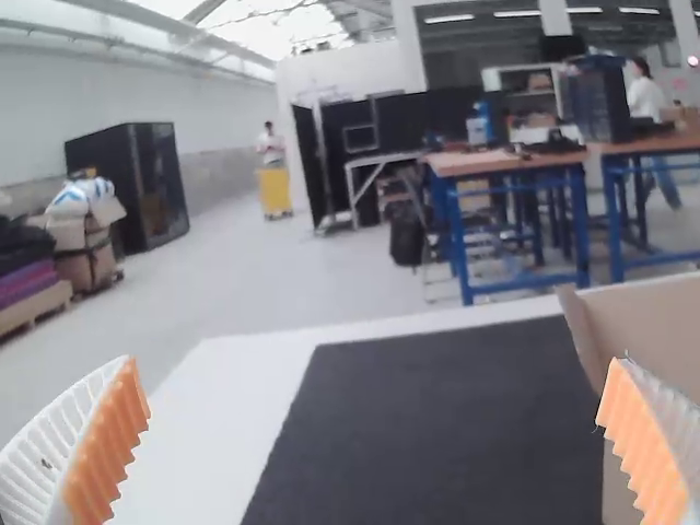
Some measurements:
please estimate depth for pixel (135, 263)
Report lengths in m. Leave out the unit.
7.535
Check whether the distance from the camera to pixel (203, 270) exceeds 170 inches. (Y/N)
Y.
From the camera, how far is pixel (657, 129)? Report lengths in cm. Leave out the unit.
313.1
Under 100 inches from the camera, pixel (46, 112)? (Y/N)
N.
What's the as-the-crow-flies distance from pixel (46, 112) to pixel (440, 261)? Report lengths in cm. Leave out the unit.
468.8
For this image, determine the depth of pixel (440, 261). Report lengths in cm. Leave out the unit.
499.1
